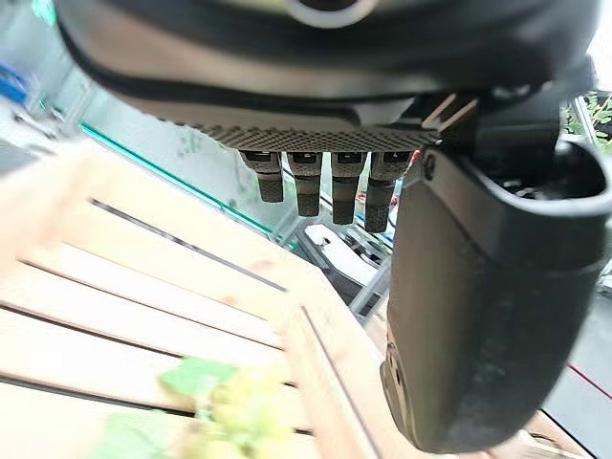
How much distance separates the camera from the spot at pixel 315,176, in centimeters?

16.1 cm.

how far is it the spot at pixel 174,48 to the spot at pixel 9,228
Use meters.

0.297 m.

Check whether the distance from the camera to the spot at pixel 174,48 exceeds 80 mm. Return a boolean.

False

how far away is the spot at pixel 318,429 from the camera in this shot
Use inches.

13.8 in.

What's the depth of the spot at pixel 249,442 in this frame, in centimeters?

24.1 cm.

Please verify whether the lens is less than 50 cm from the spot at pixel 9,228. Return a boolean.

True

